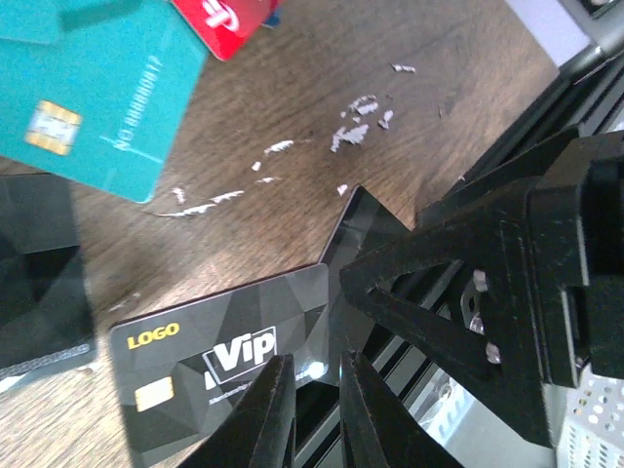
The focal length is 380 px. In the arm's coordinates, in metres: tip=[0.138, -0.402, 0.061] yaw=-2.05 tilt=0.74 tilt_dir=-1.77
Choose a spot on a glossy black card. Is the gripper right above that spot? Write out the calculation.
Glossy black card: at (187, 360)
Spot straight below the gripper: (218, 310)
Offset right in the image ≈ -0.013 m
Offset up in the image ≈ -0.015 m
Image right, in the arm's axes = (cos(yaw), sin(yaw)) = (cos(-2.05), sin(-2.05)) = (-0.461, -0.887)
Image up, in the arm's axes = (-sin(yaw), cos(yaw)) = (0.887, -0.461)
Move = offset right × image right + offset up × image up = -0.013 × (-0.461, -0.887) + (-0.015) × (0.887, -0.461) = (-0.007, 0.018) m
Target = tip + move = (0.138, -0.402) + (-0.007, 0.018) = (0.131, -0.384) m
Length of the move = √((-0.007)² + 0.018²) = 0.019 m
Lined up (within 0.02 m)? 0.019 < 0.02, so yes
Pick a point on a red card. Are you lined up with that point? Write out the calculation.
Red card: at (224, 23)
Spot straight below the gripper: (218, 310)
Offset right in the image ≈ 0.006 m
Offset up in the image ≈ 0.091 m
Image right, in the arm's axes = (cos(yaw), sin(yaw)) = (cos(-2.05), sin(-2.05)) = (-0.461, -0.887)
Image up, in the arm's axes = (-sin(yaw), cos(yaw)) = (0.887, -0.461)
Move = offset right × image right + offset up × image up = 0.006 × (-0.461, -0.887) + 0.091 × (0.887, -0.461) = (0.078, -0.047) m
Target = tip + move = (0.138, -0.402) + (0.078, -0.047) = (0.216, -0.449) m
Length of the move = √(0.078² + (-0.047)²) = 0.091 m
Lined up (within 0.02 m)? 0.091 ≥ 0.02, so no
